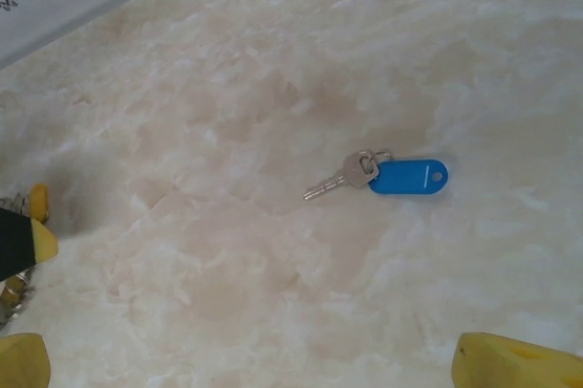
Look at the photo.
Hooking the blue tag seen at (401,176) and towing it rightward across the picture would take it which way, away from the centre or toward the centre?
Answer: away from the centre
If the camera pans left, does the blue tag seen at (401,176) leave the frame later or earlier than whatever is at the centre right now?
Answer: earlier
